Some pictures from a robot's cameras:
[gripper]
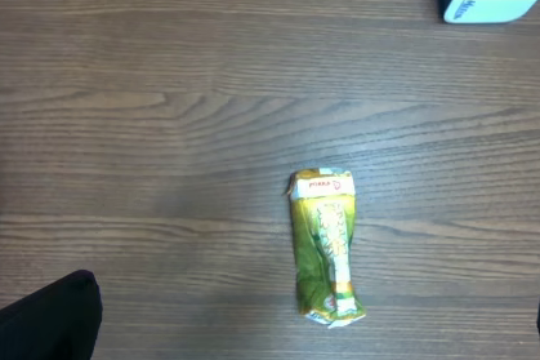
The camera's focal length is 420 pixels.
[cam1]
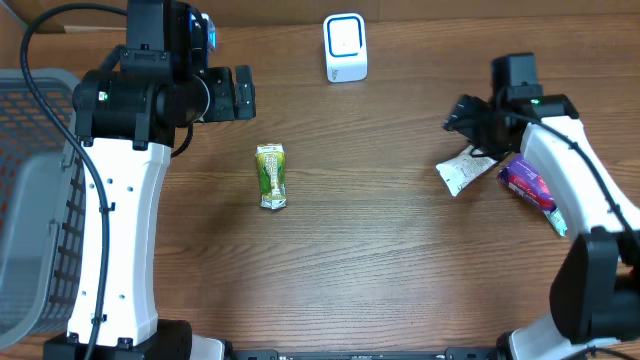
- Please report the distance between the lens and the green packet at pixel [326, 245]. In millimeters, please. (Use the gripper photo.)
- It's roughly 359 mm from the lens.
